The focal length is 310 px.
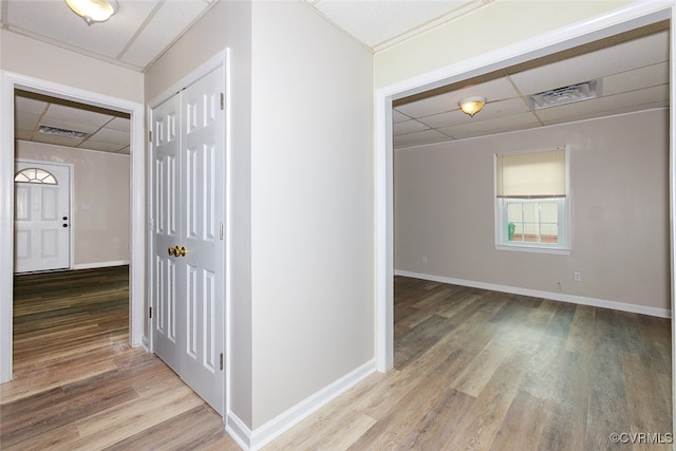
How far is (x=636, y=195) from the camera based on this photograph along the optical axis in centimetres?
395

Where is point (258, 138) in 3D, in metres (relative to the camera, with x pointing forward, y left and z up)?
(1.65, 0.43, 0.47)

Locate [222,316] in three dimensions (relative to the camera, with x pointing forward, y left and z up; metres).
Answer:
(1.82, 0.69, -0.54)

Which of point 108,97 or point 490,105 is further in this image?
point 490,105

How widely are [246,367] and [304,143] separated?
134 centimetres

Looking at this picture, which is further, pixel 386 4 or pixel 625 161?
pixel 625 161

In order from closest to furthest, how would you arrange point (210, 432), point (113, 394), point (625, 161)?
point (210, 432)
point (113, 394)
point (625, 161)

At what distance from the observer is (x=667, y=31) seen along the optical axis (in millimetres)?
2115

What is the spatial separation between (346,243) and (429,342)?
1571mm

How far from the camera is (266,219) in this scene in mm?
1698

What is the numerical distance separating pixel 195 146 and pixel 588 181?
494cm

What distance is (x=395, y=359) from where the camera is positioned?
270 centimetres

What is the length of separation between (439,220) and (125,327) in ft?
16.4

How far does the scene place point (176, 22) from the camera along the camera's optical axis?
6.81ft

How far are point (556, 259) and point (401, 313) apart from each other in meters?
2.53

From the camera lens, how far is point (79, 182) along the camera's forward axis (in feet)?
21.5

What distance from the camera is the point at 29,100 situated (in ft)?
12.0

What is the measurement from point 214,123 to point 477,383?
2.61m

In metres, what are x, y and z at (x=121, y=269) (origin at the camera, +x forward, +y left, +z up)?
(6.55, 4.61, -0.95)

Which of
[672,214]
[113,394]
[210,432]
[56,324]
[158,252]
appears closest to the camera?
[672,214]

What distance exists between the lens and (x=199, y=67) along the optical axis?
2.03 meters

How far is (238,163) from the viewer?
1.72m
